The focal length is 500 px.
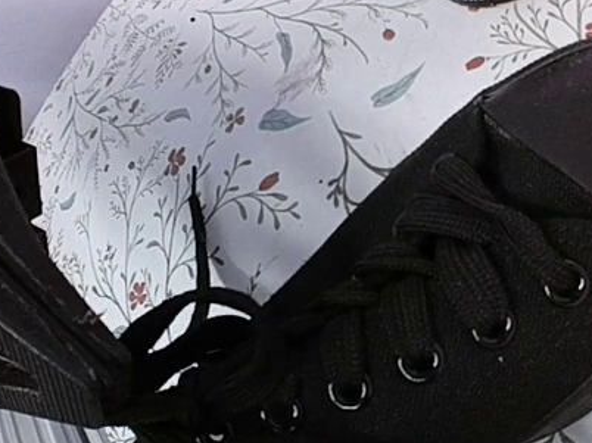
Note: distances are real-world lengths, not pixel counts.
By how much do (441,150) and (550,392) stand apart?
0.061m

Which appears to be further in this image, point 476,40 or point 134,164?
point 134,164

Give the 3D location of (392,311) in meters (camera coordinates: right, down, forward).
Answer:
(0.019, 0.018, 0.098)

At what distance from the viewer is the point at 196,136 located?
0.901 feet

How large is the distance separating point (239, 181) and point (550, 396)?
0.174 metres

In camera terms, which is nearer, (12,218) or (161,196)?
(12,218)

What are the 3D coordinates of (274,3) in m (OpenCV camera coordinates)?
(-0.014, -0.130, 0.282)

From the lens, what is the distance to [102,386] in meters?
0.087

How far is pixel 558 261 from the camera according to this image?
3.41 inches

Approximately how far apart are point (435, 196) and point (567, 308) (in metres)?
0.038

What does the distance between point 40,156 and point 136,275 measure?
0.273m

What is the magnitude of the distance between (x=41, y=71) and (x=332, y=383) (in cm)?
62.7

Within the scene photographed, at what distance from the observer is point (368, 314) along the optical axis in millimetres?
101

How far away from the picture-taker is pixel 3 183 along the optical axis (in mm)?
104

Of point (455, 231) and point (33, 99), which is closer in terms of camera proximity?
point (455, 231)

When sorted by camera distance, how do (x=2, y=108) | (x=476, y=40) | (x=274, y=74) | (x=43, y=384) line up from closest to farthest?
1. (x=43, y=384)
2. (x=2, y=108)
3. (x=476, y=40)
4. (x=274, y=74)

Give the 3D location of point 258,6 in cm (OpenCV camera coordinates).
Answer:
(-2.5, -13.3, 29.2)

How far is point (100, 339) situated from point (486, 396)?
0.076 m

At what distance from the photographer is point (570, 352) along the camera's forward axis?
85 millimetres

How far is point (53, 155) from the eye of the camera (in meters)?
0.426

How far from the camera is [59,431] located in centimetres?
26.2

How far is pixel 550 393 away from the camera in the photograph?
0.284ft

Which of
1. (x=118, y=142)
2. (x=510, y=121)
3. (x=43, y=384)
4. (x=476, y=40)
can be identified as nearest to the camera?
(x=43, y=384)
